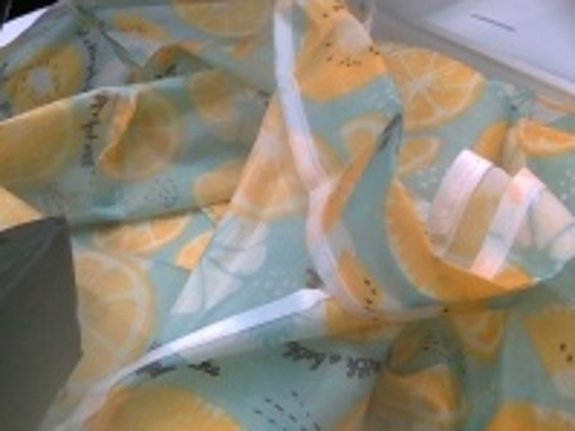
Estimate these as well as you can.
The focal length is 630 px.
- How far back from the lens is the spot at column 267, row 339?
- 15.1 centimetres.
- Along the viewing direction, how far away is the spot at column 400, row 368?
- 16.3 centimetres.
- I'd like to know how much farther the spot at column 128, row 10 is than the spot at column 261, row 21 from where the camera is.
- 4.5 centimetres.
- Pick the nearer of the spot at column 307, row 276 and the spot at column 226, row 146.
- The spot at column 307, row 276.
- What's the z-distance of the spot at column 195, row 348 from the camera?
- 14.9 centimetres.
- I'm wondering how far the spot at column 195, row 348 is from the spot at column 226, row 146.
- 15.1 centimetres.
